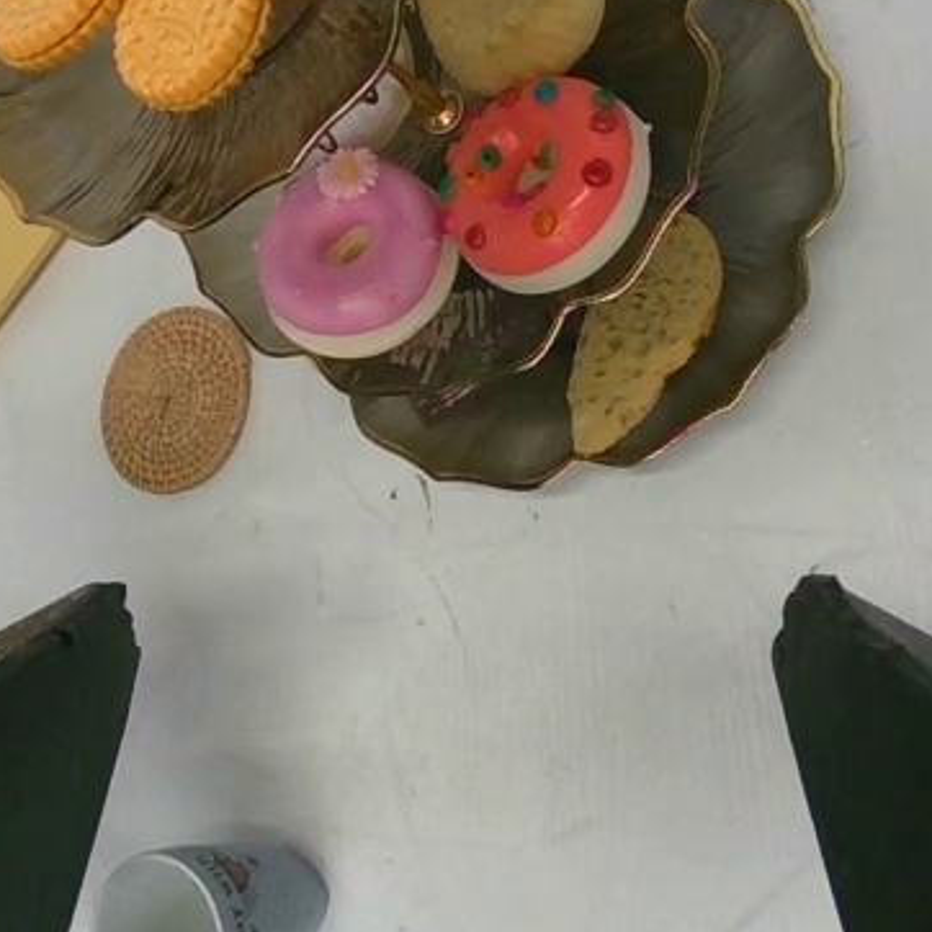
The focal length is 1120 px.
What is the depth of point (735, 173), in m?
0.436
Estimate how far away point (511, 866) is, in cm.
46.1
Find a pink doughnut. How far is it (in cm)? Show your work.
Location: (359, 261)
Edge pixels: (276, 320), (433, 194)
Apparent size = sqrt((433 - 276)^2 + (320 - 194)^2) = 201 px
Physical size ≈ 6.5 cm
Distance = focal length * physical size / apparent size = 1120 * 6.5 / 201 = 36.2 cm
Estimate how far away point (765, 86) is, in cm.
43.4
